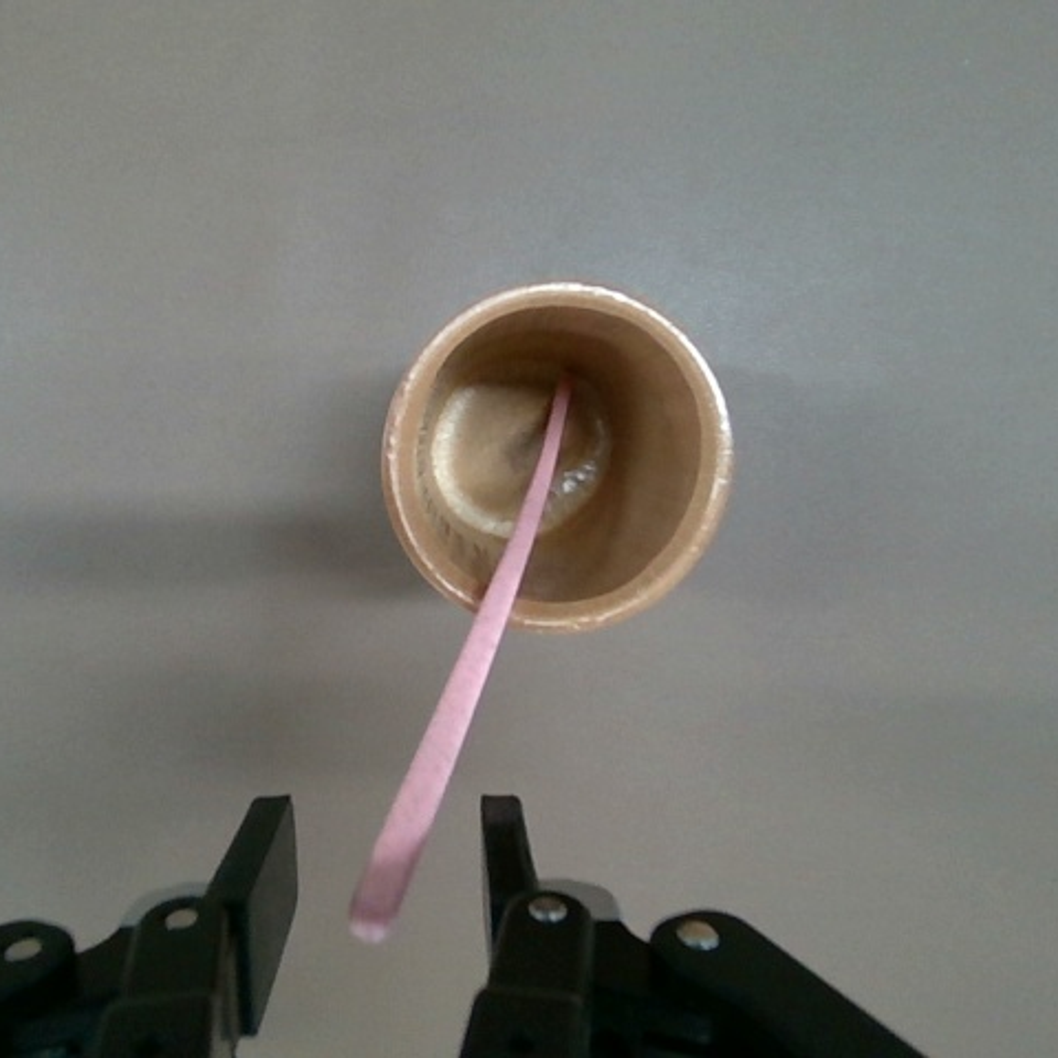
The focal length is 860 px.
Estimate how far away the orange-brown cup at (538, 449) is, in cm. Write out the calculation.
True size: about 8.0 cm
Endpoints: (393, 397), (719, 514)
Size in the image = sqrt((719 - 393)^2 + (514 - 397)^2) = 346 px
Distance = focal length * true size / size in the image = 860 * 8.0 / 346 = 19.9 cm
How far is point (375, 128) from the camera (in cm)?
30.8
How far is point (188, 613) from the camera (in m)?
0.33
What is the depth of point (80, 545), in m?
0.33
